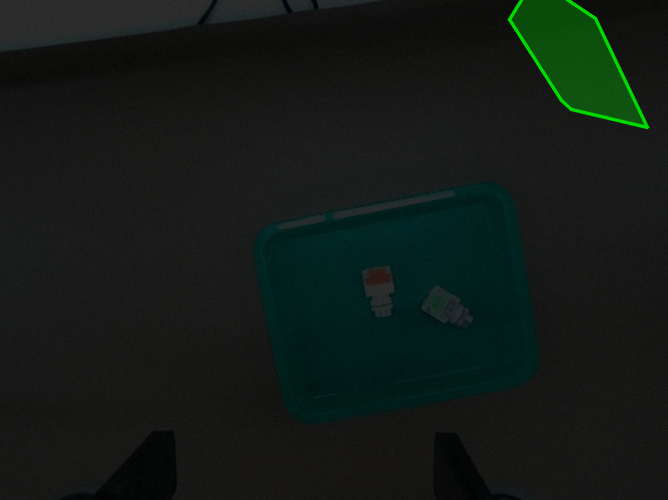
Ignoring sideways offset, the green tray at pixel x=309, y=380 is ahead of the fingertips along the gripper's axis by 41.8 cm.
